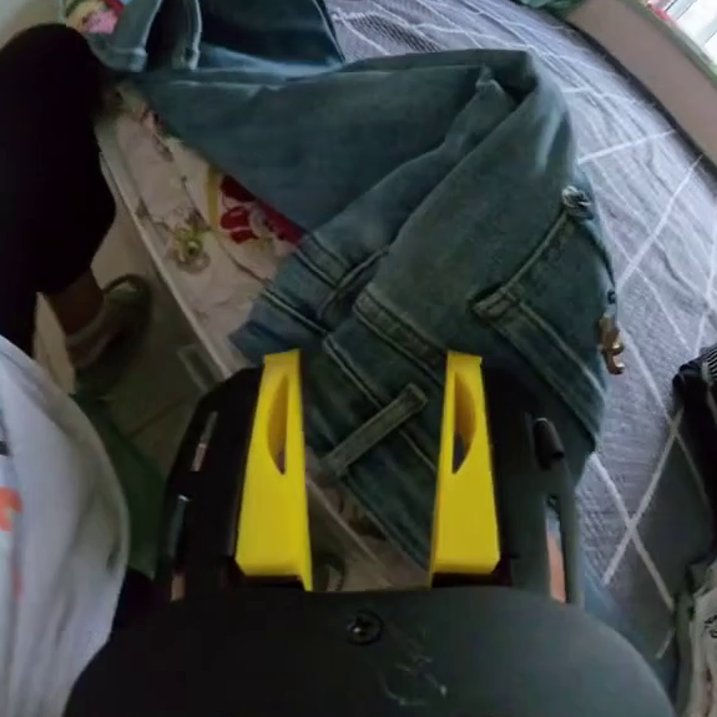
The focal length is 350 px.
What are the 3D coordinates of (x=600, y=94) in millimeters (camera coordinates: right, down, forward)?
(718, -814, 721)

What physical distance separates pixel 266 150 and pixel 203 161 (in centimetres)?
6.2

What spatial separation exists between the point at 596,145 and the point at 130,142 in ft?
2.566

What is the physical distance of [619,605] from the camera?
22.3 cm

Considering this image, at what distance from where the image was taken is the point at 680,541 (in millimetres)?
273

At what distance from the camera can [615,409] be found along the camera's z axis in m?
0.298

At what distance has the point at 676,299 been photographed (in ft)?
1.390

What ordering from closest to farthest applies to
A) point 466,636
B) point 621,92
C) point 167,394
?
point 466,636 < point 167,394 < point 621,92

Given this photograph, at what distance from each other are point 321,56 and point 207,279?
29.0 centimetres

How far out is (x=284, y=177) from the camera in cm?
23.6

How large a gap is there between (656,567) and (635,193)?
0.663m

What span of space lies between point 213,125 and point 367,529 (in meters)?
0.333

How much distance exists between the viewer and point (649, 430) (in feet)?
1.000

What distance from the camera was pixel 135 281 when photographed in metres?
0.657

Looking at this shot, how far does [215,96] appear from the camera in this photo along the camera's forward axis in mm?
240

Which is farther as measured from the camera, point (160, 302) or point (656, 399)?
point (160, 302)

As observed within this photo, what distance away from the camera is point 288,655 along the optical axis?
41 millimetres

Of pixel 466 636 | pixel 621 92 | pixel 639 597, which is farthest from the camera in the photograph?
pixel 621 92

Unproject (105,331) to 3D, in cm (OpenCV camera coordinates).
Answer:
(-44.0, -4.7, 52.1)

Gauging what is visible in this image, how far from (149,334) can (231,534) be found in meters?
0.736

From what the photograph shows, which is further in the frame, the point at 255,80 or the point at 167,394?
the point at 167,394

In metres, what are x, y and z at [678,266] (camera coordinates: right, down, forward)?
(0.599, -0.177, 0.472)

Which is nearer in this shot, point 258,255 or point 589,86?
point 258,255
